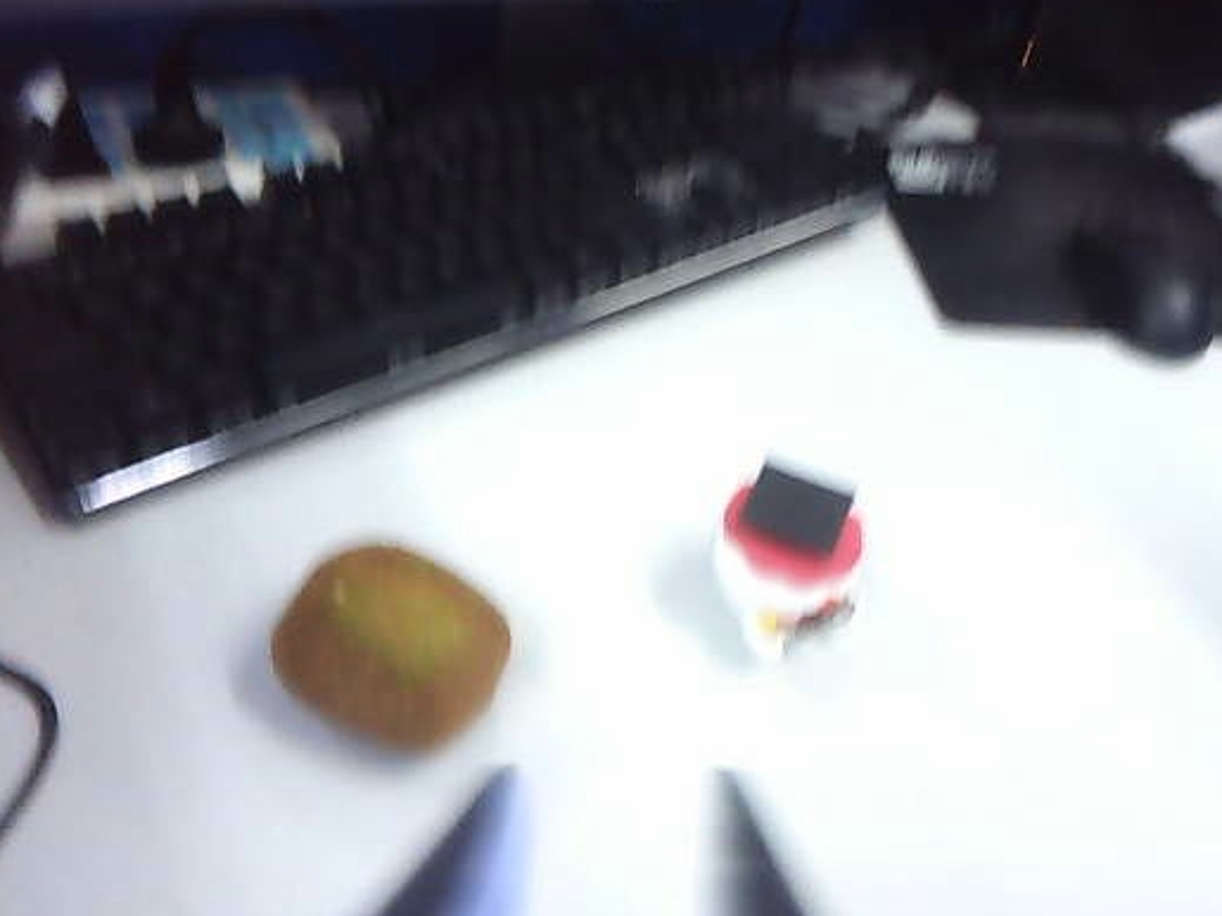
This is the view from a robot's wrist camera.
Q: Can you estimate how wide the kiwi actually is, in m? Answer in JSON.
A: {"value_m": 0.067}
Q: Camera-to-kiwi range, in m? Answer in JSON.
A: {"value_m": 0.318}
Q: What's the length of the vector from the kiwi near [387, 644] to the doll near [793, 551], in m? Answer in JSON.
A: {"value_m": 0.134}
